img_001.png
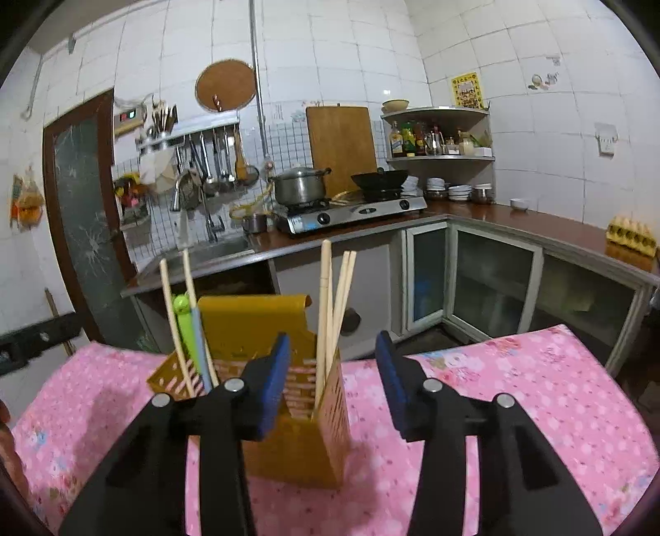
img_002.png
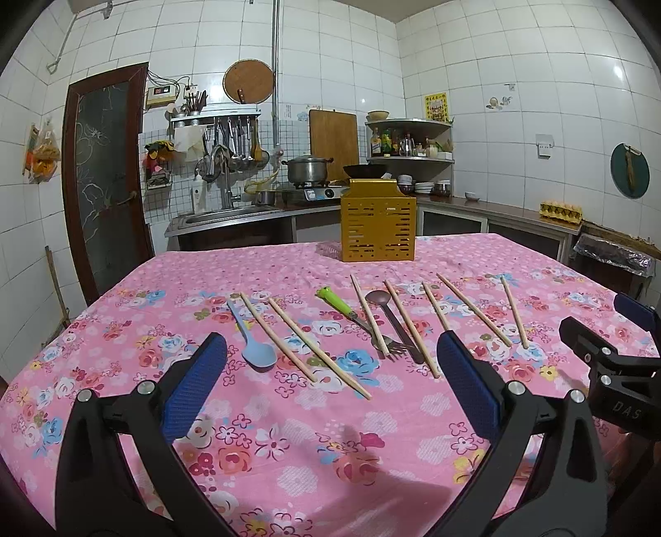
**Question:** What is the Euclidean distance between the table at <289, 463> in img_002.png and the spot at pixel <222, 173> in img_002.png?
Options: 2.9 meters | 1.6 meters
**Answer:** 1.6 meters

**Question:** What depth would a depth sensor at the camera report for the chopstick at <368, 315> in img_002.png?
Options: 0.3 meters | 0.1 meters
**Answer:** 0.3 meters

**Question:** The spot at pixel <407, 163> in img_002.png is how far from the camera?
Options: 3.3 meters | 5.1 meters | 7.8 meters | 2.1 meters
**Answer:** 2.1 meters

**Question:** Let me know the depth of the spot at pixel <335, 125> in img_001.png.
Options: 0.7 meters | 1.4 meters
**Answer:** 1.4 meters

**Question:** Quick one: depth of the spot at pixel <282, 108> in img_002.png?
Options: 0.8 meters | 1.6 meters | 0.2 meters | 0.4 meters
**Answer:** 1.6 meters

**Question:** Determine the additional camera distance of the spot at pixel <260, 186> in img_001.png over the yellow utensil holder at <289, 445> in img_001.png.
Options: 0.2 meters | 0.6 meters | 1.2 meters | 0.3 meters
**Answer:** 1.2 meters

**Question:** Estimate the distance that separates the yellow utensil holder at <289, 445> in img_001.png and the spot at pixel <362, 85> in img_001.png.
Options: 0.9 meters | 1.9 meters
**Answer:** 1.9 meters

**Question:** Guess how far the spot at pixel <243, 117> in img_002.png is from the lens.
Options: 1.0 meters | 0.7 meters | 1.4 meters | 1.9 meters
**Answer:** 1.4 meters

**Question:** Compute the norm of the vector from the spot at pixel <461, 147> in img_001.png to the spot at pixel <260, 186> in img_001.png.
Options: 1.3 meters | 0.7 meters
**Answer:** 1.3 meters

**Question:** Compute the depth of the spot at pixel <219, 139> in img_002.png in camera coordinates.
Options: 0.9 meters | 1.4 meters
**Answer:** 1.4 meters

